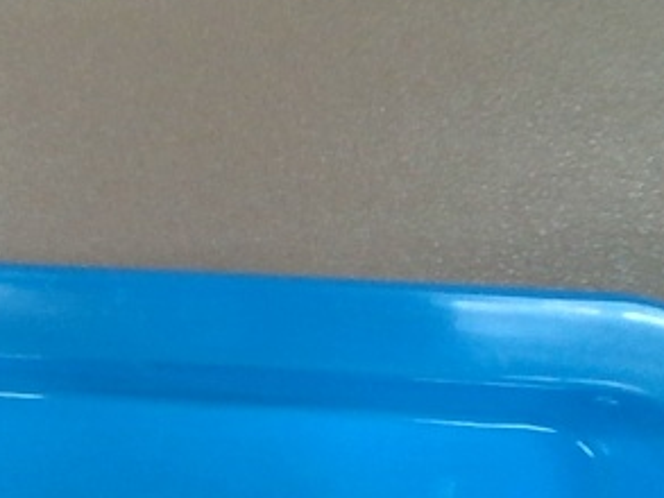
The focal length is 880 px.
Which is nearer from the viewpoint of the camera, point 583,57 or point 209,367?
point 209,367

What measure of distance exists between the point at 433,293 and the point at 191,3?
0.072 m

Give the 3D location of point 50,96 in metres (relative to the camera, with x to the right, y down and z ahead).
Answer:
(-0.052, -0.028, 0.161)

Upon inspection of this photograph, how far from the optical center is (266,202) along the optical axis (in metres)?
0.163

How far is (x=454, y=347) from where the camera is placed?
0.131 metres

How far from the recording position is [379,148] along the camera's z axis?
0.538 ft

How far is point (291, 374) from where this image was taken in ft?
0.432

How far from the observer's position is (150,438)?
157mm

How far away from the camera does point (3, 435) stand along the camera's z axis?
0.156m

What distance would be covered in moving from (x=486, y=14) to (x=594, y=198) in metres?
0.037

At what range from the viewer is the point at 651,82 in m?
0.167

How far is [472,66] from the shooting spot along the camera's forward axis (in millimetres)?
165

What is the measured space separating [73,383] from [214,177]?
46 millimetres

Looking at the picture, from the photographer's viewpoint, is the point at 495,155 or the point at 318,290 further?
the point at 495,155

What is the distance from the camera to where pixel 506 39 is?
16.6cm

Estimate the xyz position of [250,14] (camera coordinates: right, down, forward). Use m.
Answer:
(-0.015, -0.042, 0.164)

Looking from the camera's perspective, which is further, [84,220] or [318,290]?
[84,220]

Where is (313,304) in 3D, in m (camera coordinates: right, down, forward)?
(-0.003, 0.008, 0.130)

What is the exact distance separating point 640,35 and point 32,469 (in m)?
0.134

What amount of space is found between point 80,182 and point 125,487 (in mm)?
58
